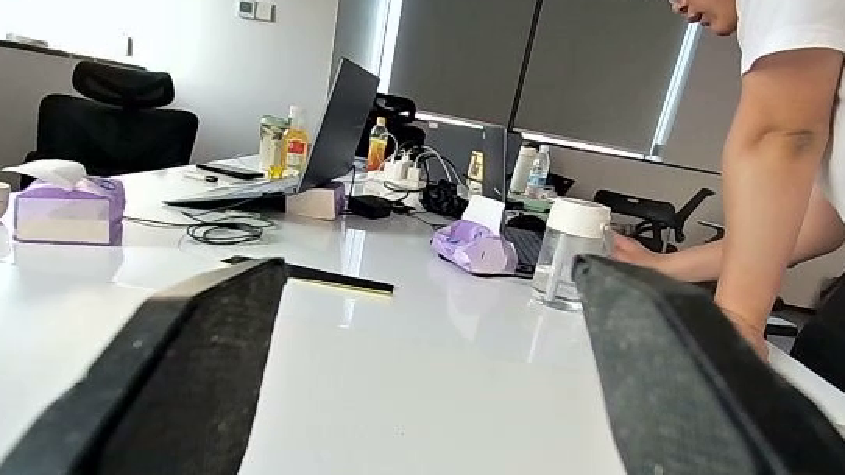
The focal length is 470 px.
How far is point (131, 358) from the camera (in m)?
0.060
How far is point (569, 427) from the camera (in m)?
0.383
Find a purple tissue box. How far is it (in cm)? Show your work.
Location: (83, 214)
Endpoints: (69, 190), (69, 243)
Size in pixels = 243 - 190 = 53 px
Real size ≈ 6.2 cm
Depth = focal length × real size / size in pixels = 470 × 6.2 / 53 = 55.0 cm
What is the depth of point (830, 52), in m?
0.516
